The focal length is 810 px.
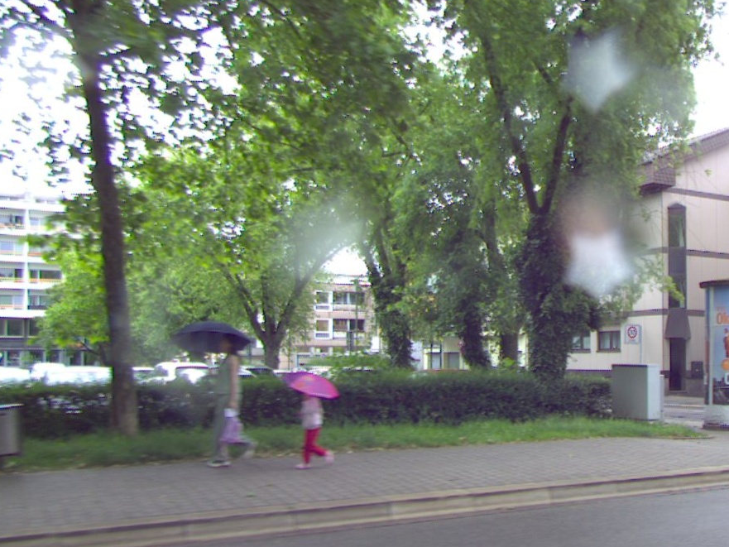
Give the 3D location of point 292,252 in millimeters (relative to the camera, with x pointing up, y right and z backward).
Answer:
(948, -3487, -41961)

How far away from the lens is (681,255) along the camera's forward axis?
3658 cm

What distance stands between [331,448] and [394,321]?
63.6 feet

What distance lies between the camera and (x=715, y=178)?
38511 mm

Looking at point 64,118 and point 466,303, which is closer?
point 64,118

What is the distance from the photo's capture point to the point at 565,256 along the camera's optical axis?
16757mm

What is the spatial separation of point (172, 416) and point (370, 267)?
16301 mm

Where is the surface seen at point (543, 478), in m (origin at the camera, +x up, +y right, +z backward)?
(-2.26, 2.05, -9.05)

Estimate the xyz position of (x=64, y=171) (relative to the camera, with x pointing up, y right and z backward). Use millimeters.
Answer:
(1596, -4923, -14612)

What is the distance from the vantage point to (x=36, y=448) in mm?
10633

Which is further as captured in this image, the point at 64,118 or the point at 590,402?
the point at 590,402

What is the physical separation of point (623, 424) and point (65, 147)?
10.3 m

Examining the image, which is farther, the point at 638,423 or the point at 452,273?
the point at 452,273

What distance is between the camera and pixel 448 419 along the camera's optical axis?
52.3ft

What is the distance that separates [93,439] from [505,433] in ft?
19.7

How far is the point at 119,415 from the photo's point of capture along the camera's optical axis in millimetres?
12438

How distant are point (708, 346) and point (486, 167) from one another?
20.8 feet

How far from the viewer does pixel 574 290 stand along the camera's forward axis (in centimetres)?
1727

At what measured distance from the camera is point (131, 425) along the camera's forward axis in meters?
12.4

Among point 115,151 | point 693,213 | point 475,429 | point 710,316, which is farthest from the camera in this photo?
point 693,213

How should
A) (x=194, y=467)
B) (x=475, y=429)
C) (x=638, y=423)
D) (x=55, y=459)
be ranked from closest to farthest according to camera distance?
(x=194, y=467), (x=55, y=459), (x=475, y=429), (x=638, y=423)

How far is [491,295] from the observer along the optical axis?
20649 millimetres

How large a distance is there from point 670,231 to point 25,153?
33.1 m
